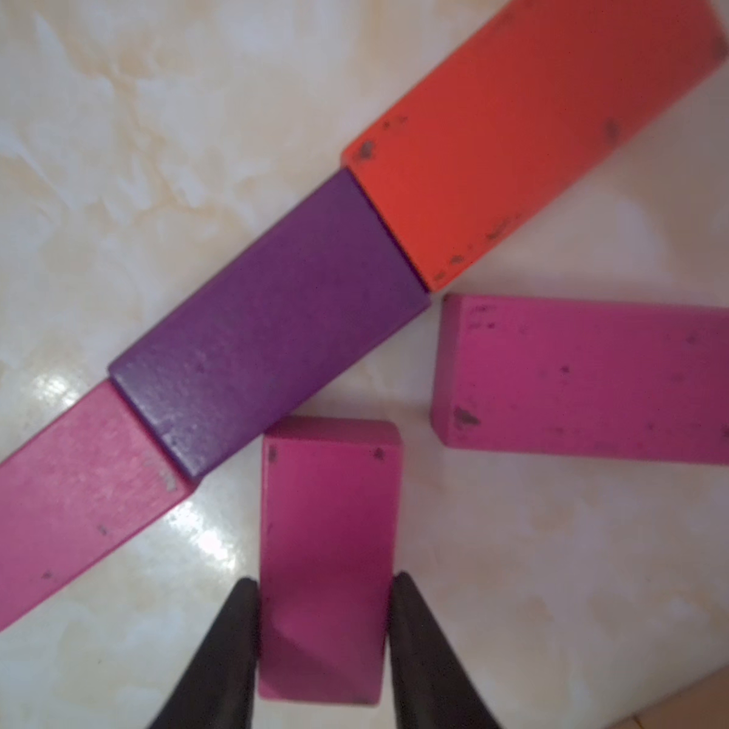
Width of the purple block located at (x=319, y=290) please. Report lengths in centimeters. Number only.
2.8
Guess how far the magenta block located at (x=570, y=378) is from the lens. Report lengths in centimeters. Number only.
7.9
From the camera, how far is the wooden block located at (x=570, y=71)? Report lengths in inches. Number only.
2.7
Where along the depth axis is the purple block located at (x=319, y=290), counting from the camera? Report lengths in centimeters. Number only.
7.8
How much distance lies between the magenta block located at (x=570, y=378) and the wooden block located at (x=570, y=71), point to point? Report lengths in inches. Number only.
2.0
